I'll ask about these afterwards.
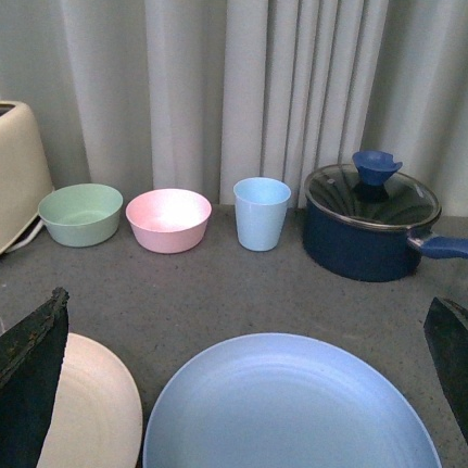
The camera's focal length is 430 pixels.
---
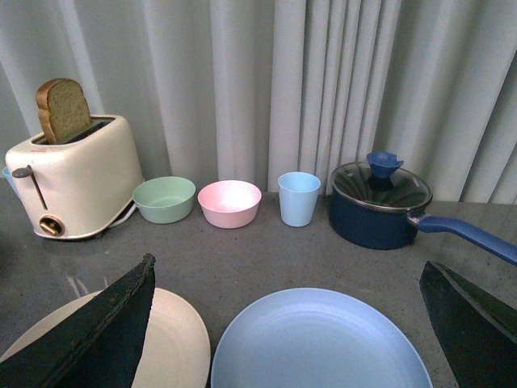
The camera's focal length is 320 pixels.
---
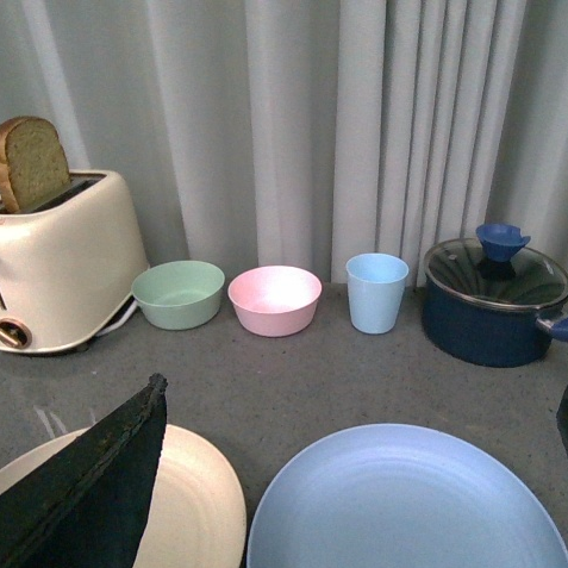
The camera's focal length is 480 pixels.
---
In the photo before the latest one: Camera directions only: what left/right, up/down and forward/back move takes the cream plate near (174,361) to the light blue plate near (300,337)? Right: 14.4 cm, then up: 1.5 cm, then forward: 2.9 cm
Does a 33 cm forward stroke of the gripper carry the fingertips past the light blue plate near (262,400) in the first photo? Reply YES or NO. YES
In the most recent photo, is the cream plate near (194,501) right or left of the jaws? Left
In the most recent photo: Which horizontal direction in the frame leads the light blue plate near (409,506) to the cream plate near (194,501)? Left
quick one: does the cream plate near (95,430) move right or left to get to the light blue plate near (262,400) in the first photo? Right
